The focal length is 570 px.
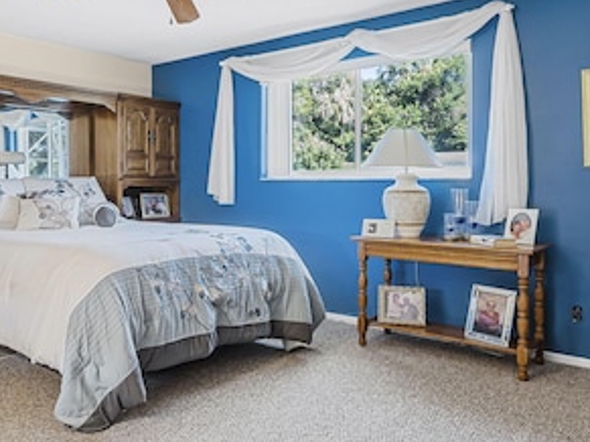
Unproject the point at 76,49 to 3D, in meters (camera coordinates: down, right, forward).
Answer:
(-1.51, -1.93, 4.81)

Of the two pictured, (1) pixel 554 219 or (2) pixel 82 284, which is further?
(1) pixel 554 219

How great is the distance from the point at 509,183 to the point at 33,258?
278 cm

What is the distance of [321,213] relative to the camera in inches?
179

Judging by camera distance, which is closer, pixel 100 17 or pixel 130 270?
pixel 130 270

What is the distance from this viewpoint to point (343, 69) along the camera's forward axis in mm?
4366

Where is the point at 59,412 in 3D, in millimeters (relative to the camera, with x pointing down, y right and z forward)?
(809, -1006, 2396)

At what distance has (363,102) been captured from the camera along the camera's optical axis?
173 inches

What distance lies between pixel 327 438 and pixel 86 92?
3545mm

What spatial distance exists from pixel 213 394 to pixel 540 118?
249 centimetres

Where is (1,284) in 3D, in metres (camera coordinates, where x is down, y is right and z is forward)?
(0.34, -1.61, 3.02)

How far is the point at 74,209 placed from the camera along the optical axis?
4.00 metres

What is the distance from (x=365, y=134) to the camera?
14.4 feet

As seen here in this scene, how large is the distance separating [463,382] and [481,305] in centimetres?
61

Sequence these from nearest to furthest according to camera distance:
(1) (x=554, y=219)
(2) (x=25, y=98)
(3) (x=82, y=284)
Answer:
(3) (x=82, y=284), (1) (x=554, y=219), (2) (x=25, y=98)

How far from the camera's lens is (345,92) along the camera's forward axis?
175 inches

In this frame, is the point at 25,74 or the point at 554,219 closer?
the point at 554,219

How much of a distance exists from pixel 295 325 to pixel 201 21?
7.47ft

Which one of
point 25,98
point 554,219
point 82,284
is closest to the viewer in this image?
point 82,284

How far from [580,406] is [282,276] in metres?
1.65

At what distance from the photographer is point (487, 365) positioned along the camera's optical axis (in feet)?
11.4

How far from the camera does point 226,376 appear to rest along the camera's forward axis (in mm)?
3159

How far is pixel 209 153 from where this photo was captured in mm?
5164
